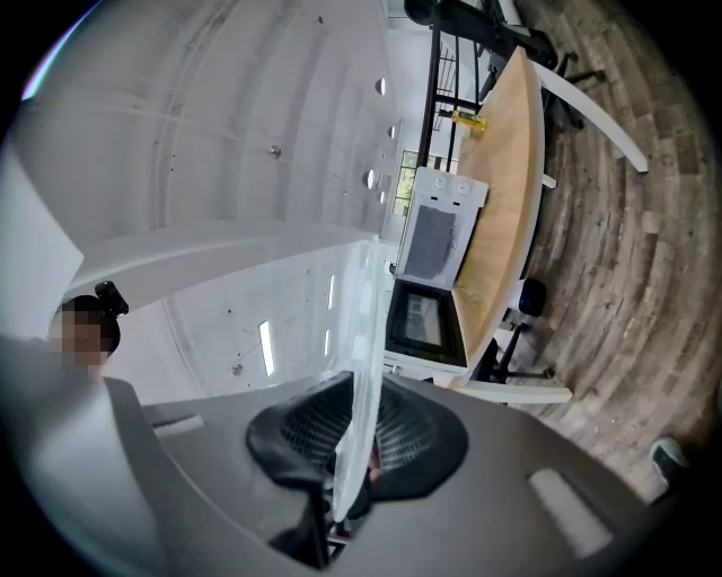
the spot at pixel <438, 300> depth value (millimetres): 593
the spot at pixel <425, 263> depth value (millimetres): 628
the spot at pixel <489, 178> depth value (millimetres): 442
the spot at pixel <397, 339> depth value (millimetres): 431
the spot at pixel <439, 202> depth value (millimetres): 516
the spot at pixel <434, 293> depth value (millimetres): 622
